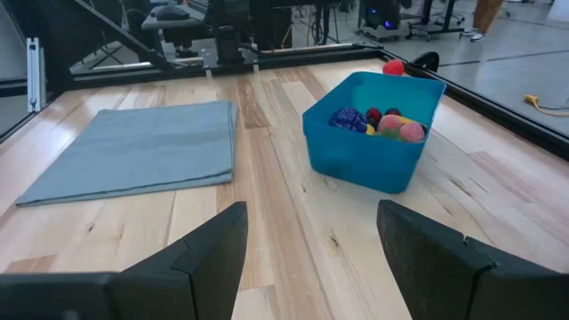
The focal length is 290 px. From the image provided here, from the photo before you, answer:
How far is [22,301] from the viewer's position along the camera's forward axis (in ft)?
0.115

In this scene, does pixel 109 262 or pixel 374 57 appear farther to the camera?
pixel 374 57

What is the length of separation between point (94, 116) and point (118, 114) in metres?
0.039

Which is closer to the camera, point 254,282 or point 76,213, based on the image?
point 254,282

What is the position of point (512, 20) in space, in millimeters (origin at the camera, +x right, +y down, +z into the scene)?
(3935, -2427, 4925)

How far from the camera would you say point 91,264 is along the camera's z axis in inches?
9.52

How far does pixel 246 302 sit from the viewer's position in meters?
0.211

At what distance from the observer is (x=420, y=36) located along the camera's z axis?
4.129m

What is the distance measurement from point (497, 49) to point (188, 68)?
4467mm

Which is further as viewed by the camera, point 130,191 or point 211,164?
point 211,164

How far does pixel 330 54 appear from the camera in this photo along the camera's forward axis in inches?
27.99

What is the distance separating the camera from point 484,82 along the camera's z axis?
283.1 centimetres

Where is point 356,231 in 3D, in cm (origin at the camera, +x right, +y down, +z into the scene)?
(6.6, 6.4, 26.3)

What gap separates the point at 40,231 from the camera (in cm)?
27.6

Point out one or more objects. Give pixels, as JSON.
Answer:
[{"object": "tupperware", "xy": [373, 133]}]

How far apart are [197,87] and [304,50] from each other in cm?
30.8

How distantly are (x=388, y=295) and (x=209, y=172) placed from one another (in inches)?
8.98

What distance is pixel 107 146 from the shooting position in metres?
0.402
